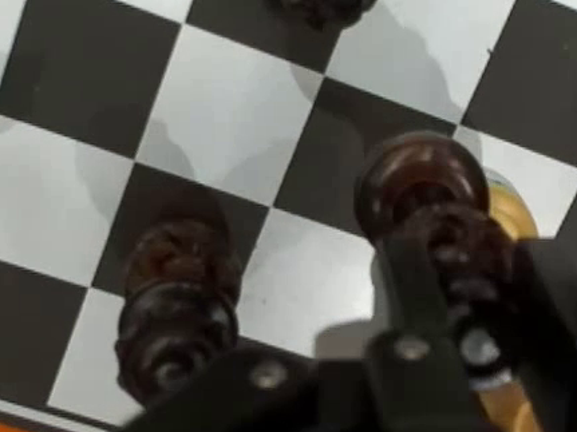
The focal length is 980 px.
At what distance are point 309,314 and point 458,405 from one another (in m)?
0.170

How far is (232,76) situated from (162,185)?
0.117ft

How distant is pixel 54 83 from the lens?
25.6 cm

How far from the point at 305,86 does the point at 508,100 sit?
0.180 ft

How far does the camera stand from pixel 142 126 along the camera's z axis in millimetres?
262

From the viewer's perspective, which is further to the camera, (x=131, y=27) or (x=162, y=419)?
(x=131, y=27)

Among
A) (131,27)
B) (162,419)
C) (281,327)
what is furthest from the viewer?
(281,327)

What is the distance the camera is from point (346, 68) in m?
0.259

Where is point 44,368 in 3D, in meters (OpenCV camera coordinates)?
(-0.070, 0.044, 0.284)

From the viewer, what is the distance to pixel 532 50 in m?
0.260

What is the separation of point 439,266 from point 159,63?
11.9 cm

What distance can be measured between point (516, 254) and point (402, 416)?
0.070m

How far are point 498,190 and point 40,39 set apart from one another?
0.419ft

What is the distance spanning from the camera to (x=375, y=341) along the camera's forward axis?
12.9 cm

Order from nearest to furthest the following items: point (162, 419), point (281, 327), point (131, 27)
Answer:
point (162, 419) → point (131, 27) → point (281, 327)

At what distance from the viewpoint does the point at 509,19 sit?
257 mm

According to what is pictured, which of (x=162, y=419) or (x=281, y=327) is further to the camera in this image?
(x=281, y=327)

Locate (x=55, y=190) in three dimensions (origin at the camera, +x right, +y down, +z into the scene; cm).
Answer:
(-6.3, -0.7, 26.6)

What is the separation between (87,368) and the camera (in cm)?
28.5

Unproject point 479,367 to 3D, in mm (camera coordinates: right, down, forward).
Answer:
(31, 25, 160)

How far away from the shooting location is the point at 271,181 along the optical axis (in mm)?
269

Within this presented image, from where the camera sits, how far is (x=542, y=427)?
0.153 meters
